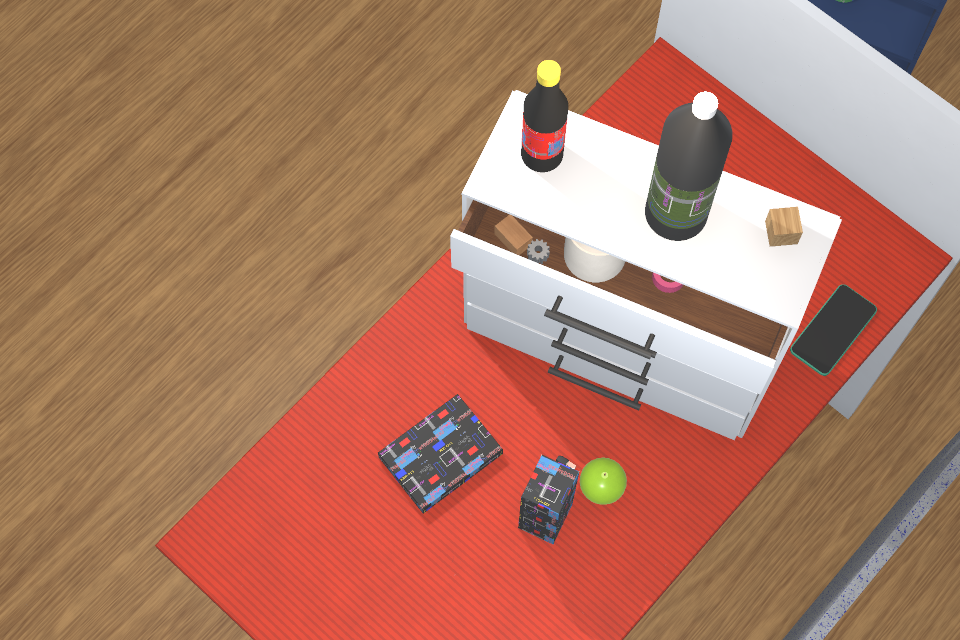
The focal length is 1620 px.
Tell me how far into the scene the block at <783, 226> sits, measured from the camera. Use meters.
Roughly 2.20 metres.
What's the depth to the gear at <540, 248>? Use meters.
Roughly 2.35 metres.
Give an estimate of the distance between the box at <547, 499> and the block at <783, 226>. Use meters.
Roughly 0.55 metres.
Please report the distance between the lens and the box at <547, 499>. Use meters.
Roughly 2.41 metres.
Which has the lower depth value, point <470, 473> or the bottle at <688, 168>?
The bottle at <688, 168>.
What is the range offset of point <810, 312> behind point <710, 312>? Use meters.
Roughly 0.41 metres.
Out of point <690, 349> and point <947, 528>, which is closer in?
Point <690, 349>.
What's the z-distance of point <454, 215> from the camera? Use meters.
Roughly 3.76 metres.
